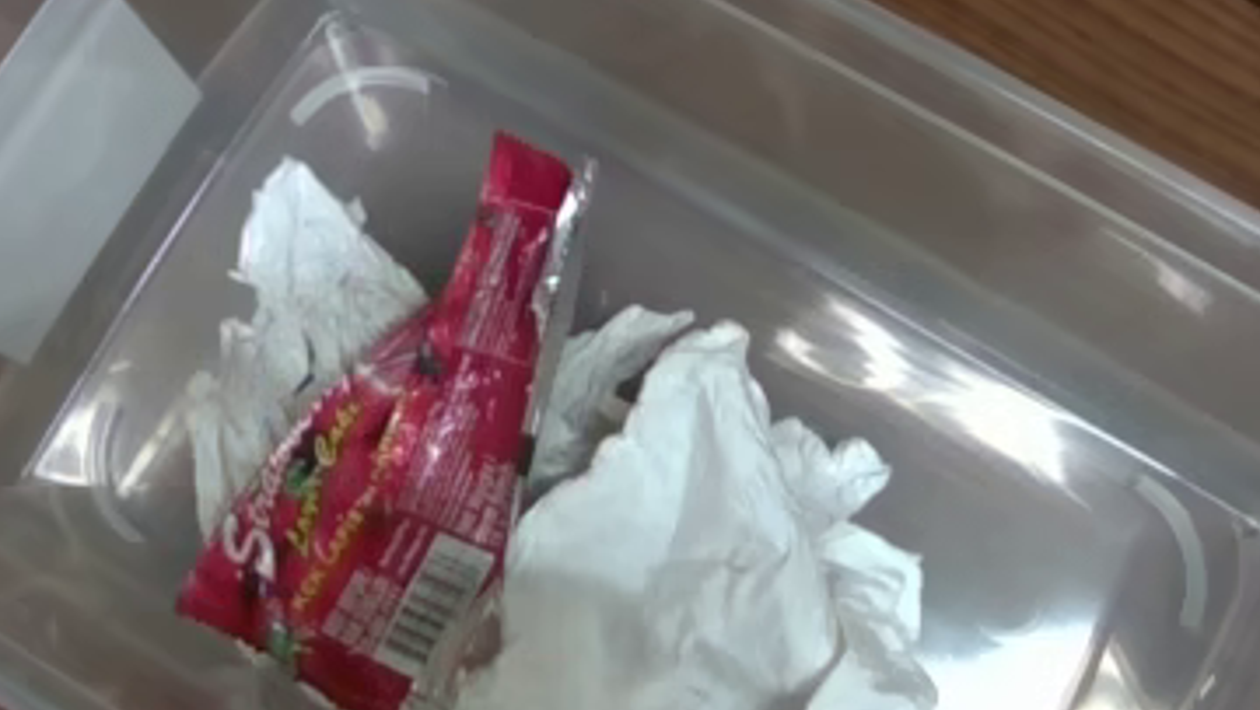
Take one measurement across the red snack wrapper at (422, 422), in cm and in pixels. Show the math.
Actual size ≈ 5.0 cm
Edges: (350, 370), (517, 492)
Size in the image = √((517 − 350)² + (492 − 370)²) = 207 px
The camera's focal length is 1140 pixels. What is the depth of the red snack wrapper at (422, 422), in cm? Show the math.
Depth = focal length × actual size ÷ size in the image = 1140 × 5.0 ÷ 207 = 27.5 cm
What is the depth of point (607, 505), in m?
0.260
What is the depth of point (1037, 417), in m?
0.303
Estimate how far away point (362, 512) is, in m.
0.266
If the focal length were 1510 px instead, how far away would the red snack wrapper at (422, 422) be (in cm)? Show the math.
Depth = focal length × actual size ÷ size in the image = 1510 × 5.0 ÷ 207 = 36.5 cm
